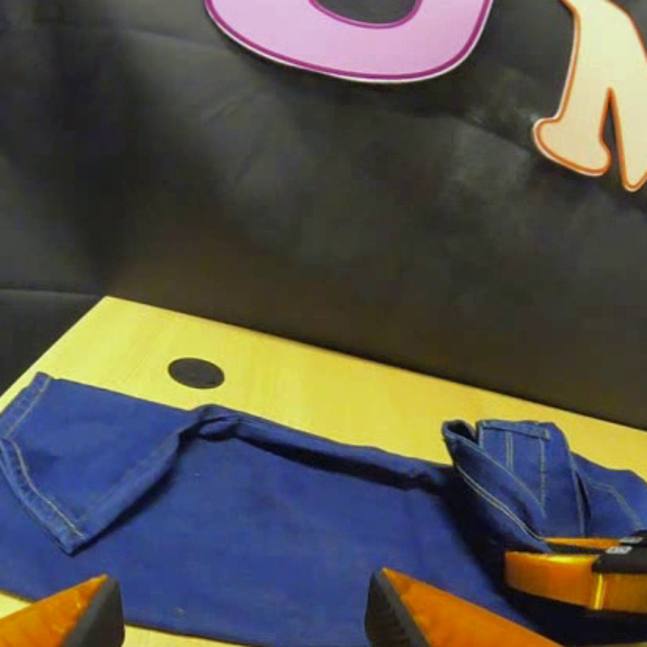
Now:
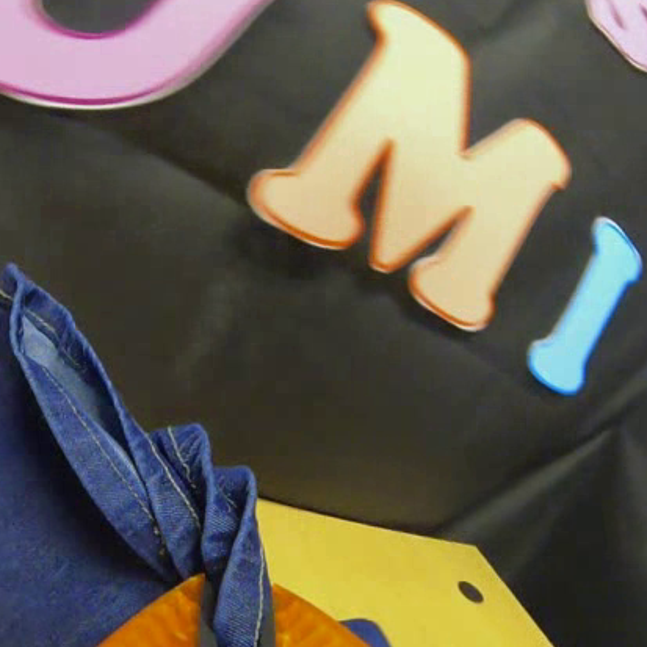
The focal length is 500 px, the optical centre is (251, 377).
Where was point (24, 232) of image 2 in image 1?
[365, 186]
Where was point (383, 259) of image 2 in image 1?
[630, 181]
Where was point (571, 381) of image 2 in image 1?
out of view
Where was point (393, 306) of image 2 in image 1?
[643, 219]
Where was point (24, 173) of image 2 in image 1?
[355, 138]
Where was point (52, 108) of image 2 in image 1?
[369, 83]
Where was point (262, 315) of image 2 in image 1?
[557, 236]
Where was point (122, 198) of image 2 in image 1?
[440, 151]
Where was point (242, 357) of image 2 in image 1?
[546, 273]
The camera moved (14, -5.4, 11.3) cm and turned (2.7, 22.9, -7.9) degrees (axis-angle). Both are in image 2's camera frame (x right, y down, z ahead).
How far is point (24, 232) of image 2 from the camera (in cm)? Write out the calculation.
Match in image 1: (365, 186)
Lens distortion: too large to triangulate
Depth ~ 37.0 cm
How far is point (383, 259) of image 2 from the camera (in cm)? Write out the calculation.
Match in image 1: (630, 181)
Lens distortion: too large to triangulate
Depth ~ 43.4 cm
